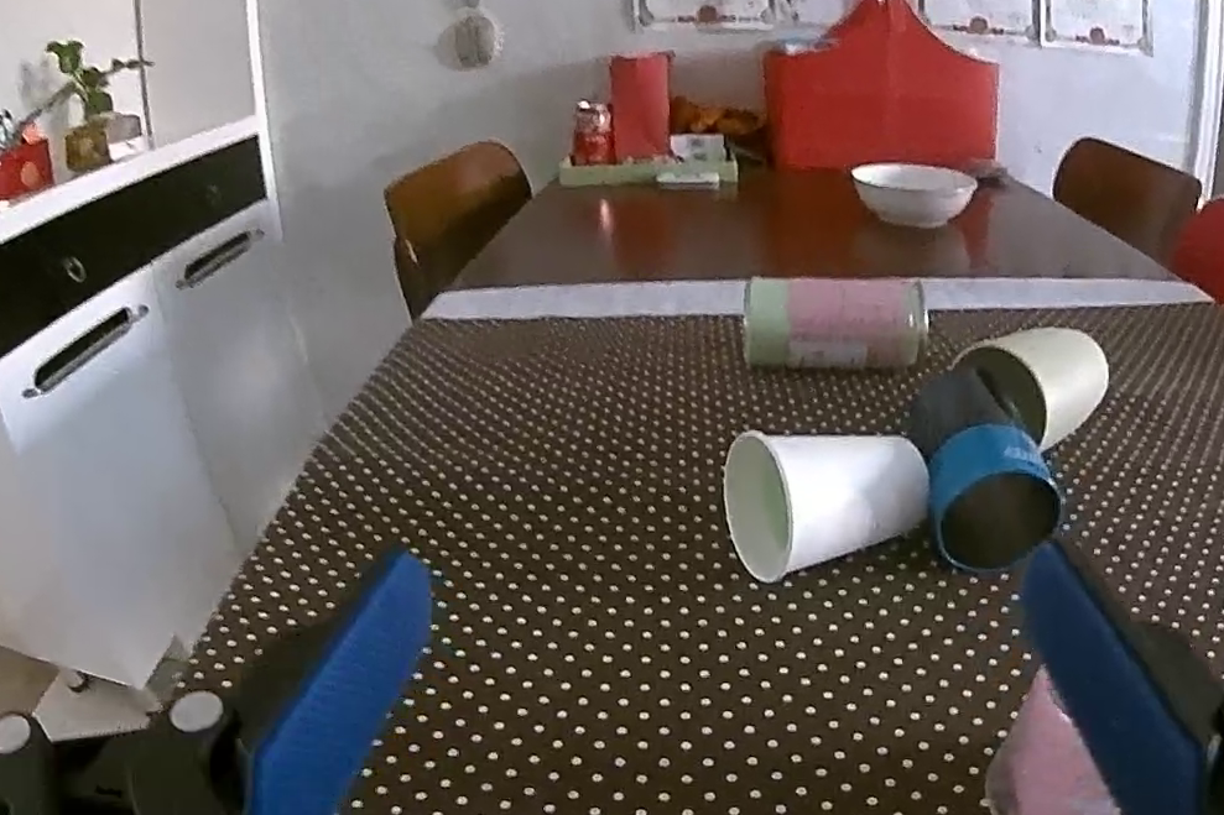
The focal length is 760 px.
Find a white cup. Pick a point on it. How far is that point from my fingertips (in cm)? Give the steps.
Where the fingertips would meet: at (719, 537), depth ≈ 13.1 cm
White cup: at (801, 502), depth ≈ 33.9 cm
Forward = object depth - fingertip depth = 33.9 - 13.1 = 20.8 cm
Right of the fingertips ≈ 3.7 cm
Down from the fingertips ≈ 3.9 cm
Distance = √(forward² + right² + down²) = √(20.8² + 3.7² + 3.9²) = 21.5 cm
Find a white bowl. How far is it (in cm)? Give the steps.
Pixel: (911, 194)
Edges: (857, 189), (968, 202)
Size in the image = √((968 - 857)² + (202 - 189)²) = 112 px
Physical size ≈ 14.8 cm
Depth = focal length × physical size / size in the image = 760 × 14.8 / 112 = 100.4 cm
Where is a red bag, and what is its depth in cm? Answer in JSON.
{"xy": [884, 94], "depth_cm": 126.1}
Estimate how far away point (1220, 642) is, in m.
0.298
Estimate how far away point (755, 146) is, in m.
1.377
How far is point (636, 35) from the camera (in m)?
1.406
